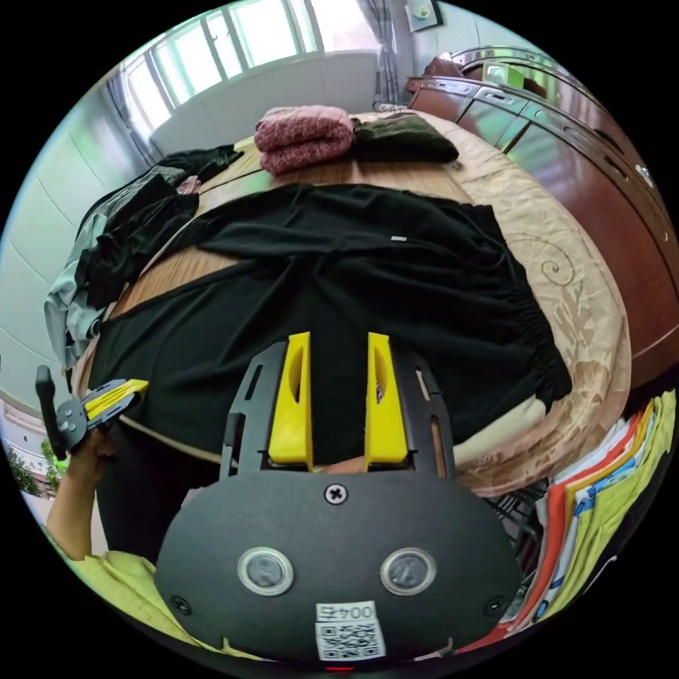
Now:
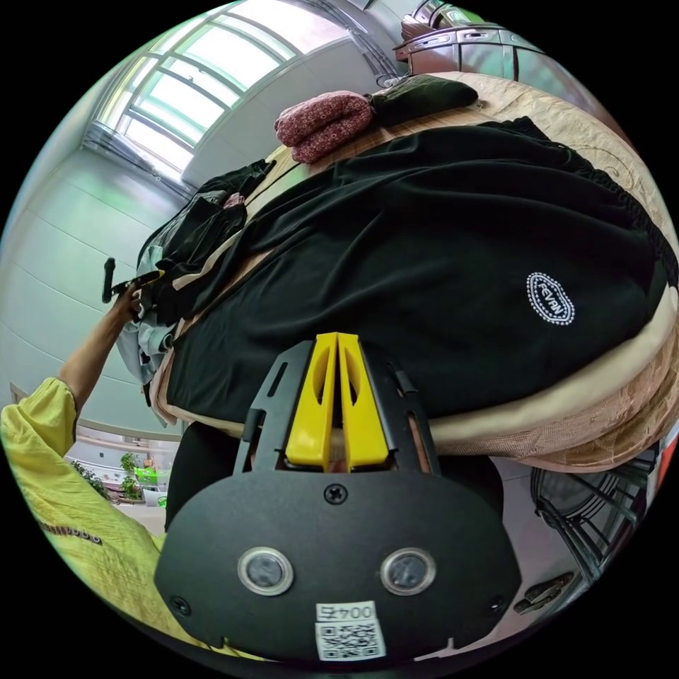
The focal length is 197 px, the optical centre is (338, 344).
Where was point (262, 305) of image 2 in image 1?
[199, 324]
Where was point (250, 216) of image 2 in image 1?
[199, 211]
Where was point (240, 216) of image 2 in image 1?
[191, 207]
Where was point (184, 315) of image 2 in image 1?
[114, 300]
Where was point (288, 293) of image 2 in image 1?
[225, 320]
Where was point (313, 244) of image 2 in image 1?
[255, 277]
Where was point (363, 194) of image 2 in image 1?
[310, 247]
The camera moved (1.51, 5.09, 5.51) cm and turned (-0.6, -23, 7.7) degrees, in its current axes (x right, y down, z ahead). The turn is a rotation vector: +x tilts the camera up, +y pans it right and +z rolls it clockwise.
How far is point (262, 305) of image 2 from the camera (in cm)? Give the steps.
Match in image 1: (199, 324)
Lens distortion: too large to triangulate
Depth by eye ≈ 31.0 cm
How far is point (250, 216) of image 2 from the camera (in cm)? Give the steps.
Match in image 1: (199, 211)
Lens distortion: too large to triangulate
Depth by eye ≈ 60.6 cm
